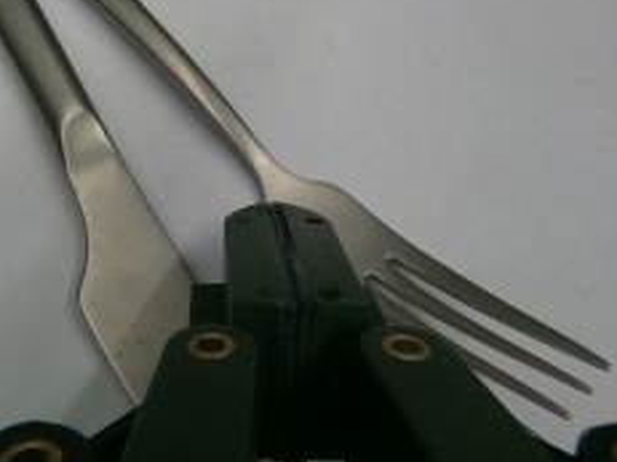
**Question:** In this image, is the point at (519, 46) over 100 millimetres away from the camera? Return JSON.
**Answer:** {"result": true}

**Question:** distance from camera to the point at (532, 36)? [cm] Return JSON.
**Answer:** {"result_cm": 15.1}

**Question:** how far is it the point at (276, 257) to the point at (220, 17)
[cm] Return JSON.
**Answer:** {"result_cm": 7.5}

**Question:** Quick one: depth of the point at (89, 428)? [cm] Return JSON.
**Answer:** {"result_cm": 9.6}

